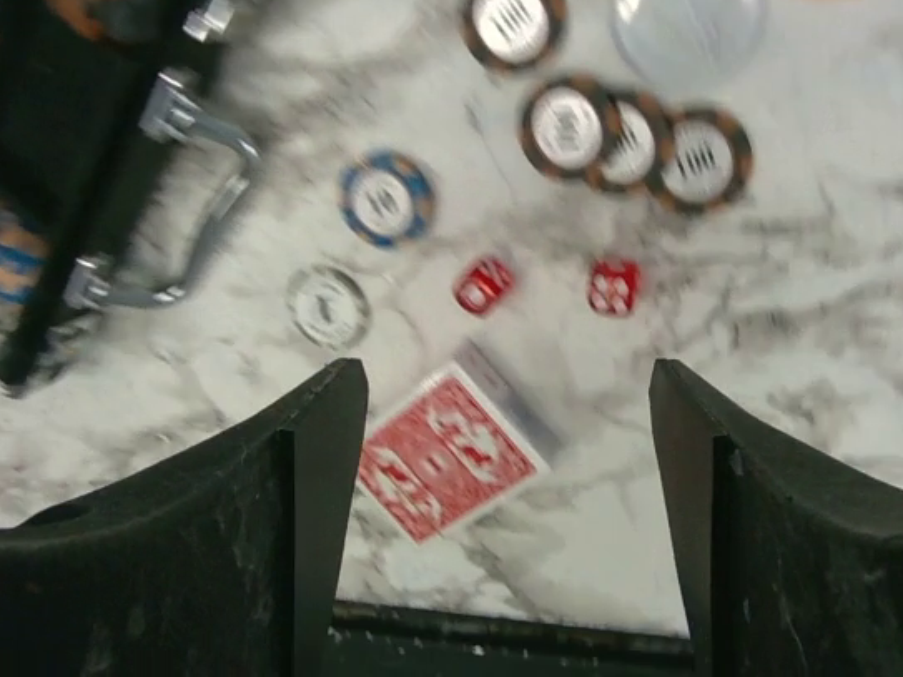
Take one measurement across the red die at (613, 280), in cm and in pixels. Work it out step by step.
Real size ~ 2.3 cm
Endpoints: (613, 260), (613, 316)
Size in pixels = 316 - 260 = 56 px
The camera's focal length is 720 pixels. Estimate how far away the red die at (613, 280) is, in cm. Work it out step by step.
Depth = focal length * real size / size in pixels = 720 * 2.3 / 56 = 29.6 cm
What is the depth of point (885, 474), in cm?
28.2
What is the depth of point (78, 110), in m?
0.326
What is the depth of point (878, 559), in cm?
5.2
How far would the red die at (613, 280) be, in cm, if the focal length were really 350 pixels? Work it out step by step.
Depth = focal length * real size / size in pixels = 350 * 2.3 / 56 = 14.4 cm
